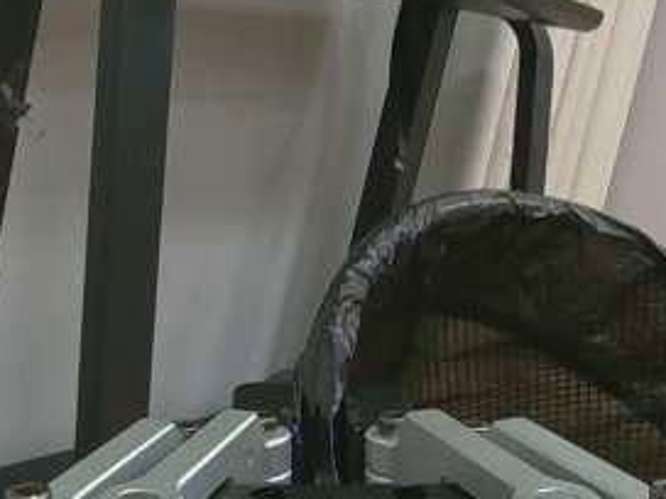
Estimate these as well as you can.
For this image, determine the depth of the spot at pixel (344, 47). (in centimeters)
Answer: 107.4 cm.
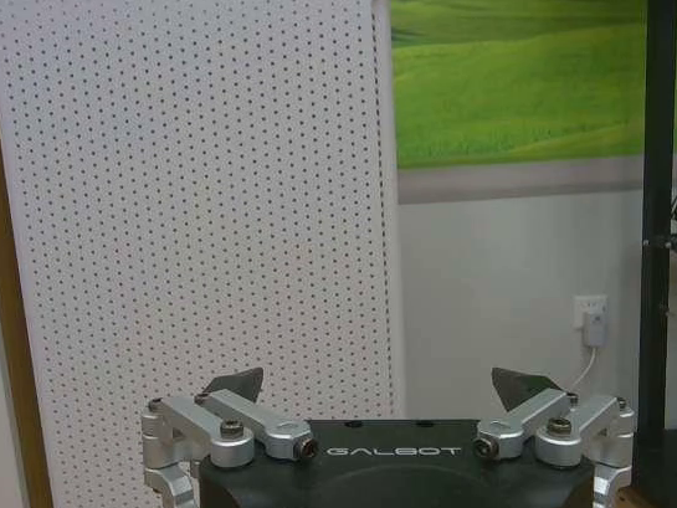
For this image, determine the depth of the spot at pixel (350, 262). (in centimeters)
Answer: 68.7 cm.
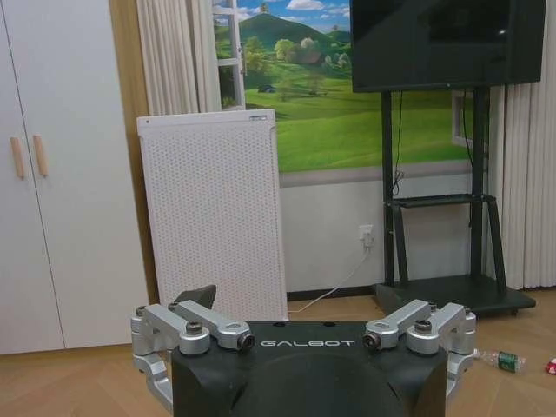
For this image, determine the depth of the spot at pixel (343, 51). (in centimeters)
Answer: 184.8 cm.
